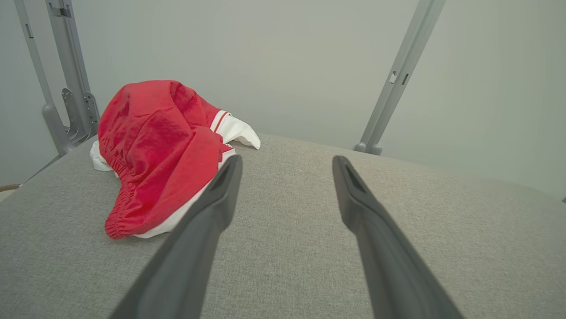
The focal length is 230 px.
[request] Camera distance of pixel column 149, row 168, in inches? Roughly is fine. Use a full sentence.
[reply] Pixel column 149, row 168 lies at roughly 10 inches from the camera.
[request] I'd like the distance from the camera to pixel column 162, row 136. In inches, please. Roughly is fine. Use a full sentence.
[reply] Pixel column 162, row 136 appears at a camera distance of 10 inches.
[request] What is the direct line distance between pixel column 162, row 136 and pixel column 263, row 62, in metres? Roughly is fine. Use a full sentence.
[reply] A string stretched from pixel column 162, row 136 to pixel column 263, row 62 would measure 0.47 metres.
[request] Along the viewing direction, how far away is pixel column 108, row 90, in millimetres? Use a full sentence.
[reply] From the viewpoint of this photo, pixel column 108, row 90 is 677 millimetres away.
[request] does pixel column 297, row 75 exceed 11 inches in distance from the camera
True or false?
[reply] True
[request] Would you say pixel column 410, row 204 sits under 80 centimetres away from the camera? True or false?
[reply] True
